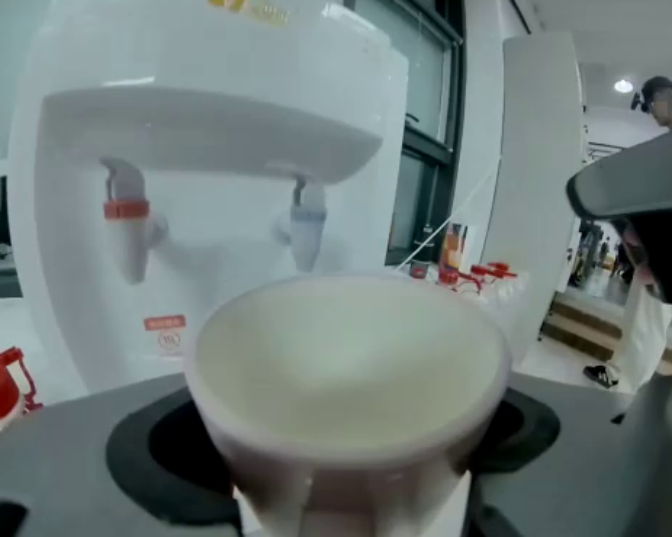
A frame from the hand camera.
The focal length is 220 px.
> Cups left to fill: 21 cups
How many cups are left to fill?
There are 21 cups left to fill.
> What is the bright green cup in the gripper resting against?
The cup is white, not green.
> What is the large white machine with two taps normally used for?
It is normally used for dispensing drinking water.
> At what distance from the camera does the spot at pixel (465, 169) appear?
108.8 cm
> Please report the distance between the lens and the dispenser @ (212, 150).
13.3 cm
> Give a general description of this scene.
A gripper holds an empty-looking pale cup in front of a white water dispenser with two taps. Some red-topped items sit on a white surface beside a window. On the right, a person stands in a bright indoor space with steps and more people in the background.
